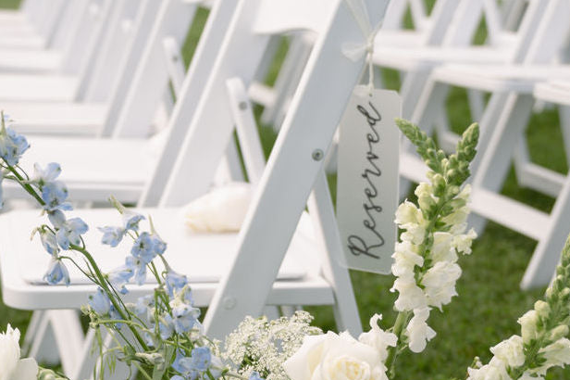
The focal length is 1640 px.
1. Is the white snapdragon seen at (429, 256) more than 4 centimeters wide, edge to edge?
yep
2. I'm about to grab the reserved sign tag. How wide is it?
6 centimeters
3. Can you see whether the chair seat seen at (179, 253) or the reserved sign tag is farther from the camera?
the chair seat
